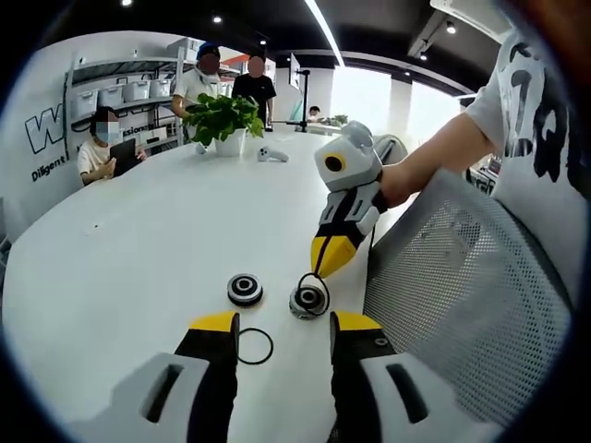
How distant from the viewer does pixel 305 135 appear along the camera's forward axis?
65.70 inches

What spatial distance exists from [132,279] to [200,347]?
0.263 metres

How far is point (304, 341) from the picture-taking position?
0.185m

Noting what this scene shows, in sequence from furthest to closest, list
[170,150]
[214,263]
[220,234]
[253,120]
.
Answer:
[170,150]
[253,120]
[220,234]
[214,263]

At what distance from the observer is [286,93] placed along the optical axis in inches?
170.00

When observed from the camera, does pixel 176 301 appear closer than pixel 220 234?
Yes

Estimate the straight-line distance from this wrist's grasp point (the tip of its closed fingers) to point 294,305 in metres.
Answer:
0.099

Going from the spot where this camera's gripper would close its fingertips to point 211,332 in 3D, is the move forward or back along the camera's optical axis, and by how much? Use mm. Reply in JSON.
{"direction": "back", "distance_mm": 37}

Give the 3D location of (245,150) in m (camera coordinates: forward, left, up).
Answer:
(0.949, 0.254, 0.393)

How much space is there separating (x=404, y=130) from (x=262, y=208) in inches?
211.03

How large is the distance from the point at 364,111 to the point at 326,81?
4.290ft

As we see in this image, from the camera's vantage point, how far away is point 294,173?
64.9 centimetres

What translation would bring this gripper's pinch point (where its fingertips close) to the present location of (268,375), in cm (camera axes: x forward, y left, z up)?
(3.4, 2.8, -8.7)

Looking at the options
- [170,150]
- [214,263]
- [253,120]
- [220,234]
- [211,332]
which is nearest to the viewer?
[211,332]

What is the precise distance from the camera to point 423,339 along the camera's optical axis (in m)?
0.146

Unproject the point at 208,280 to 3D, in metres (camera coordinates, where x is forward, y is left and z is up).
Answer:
(0.247, 0.119, -0.075)

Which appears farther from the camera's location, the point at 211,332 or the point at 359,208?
the point at 359,208

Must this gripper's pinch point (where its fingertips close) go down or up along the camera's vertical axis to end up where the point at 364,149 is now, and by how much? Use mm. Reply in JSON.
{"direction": "up", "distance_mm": 152}

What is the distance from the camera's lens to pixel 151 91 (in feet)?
4.480

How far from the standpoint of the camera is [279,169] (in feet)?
2.247

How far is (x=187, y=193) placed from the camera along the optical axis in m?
0.481

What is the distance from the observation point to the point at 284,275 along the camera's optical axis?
26.9 cm

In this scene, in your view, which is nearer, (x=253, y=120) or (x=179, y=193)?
(x=179, y=193)

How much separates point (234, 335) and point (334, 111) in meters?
5.507

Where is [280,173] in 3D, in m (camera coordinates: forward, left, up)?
(0.647, 0.046, 0.180)

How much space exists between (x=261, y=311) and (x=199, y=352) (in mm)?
161

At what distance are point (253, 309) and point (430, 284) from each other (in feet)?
0.703
